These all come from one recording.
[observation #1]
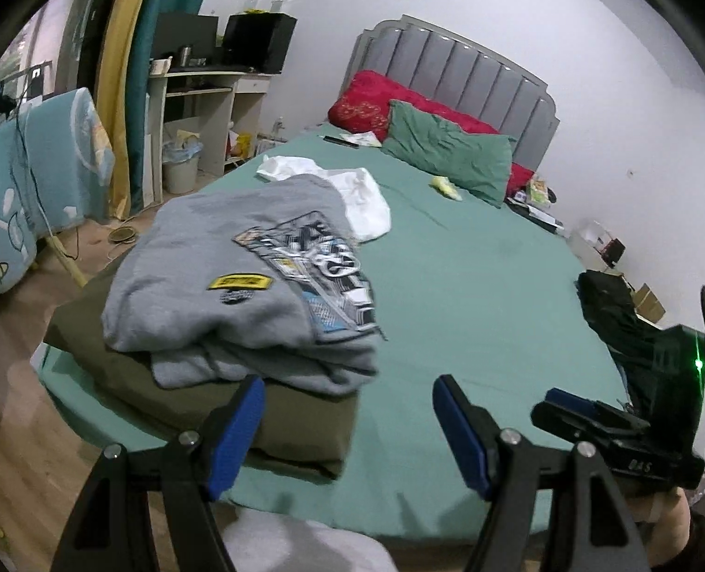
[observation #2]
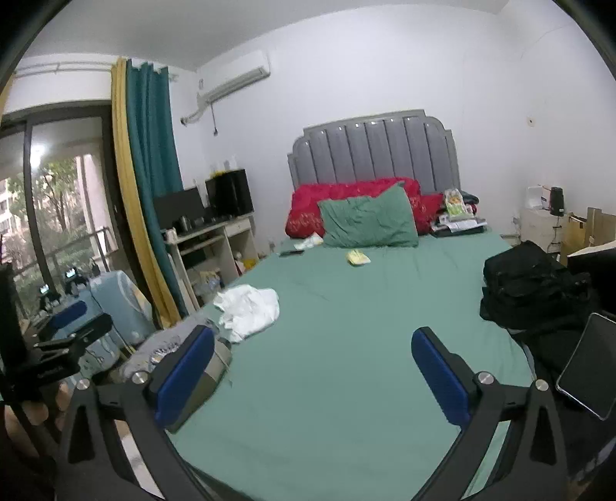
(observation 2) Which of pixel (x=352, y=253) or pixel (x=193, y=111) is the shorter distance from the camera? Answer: pixel (x=352, y=253)
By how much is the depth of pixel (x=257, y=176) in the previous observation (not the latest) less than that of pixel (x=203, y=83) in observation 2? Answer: 1432 millimetres
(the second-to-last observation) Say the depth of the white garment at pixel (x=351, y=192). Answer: approx. 593 millimetres
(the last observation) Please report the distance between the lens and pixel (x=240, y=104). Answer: approx. 2063 millimetres
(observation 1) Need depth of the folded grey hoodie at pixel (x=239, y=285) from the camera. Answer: approx. 194 millimetres
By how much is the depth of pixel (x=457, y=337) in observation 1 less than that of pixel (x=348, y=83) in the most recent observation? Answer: 1248 millimetres
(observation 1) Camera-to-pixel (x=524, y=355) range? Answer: approx. 422 millimetres
